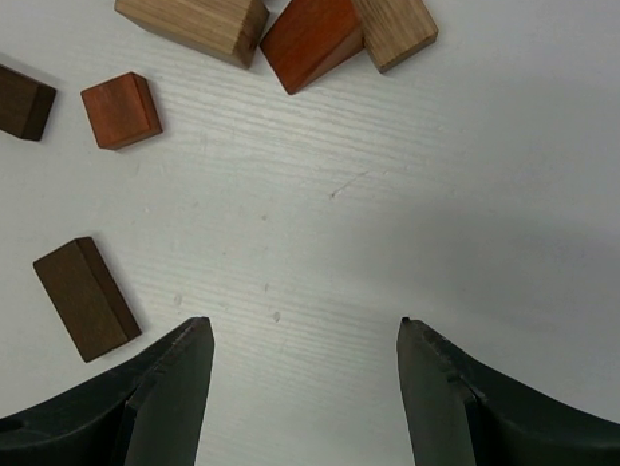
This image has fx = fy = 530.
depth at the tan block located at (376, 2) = 23.5 centimeters
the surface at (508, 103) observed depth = 24.4 centimeters
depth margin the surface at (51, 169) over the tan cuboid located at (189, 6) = 4.6 centimeters
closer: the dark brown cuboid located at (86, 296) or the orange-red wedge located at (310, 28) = The orange-red wedge
